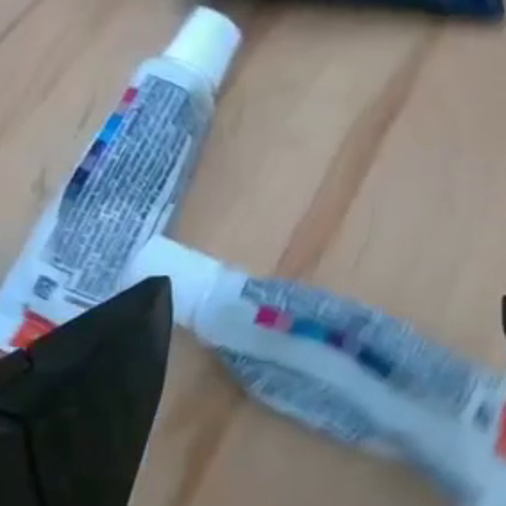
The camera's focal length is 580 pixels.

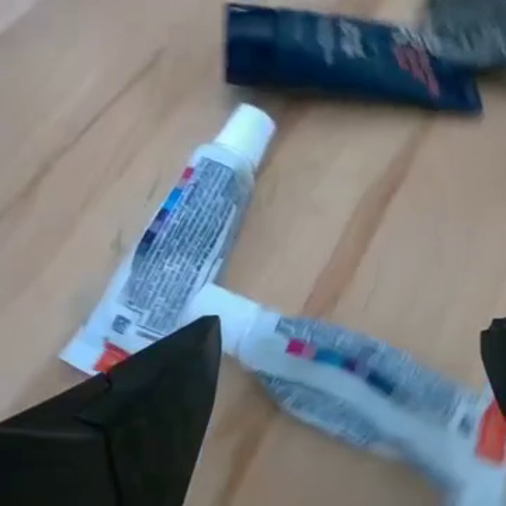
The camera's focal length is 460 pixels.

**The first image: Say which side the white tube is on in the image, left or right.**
left

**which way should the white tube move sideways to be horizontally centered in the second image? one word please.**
right

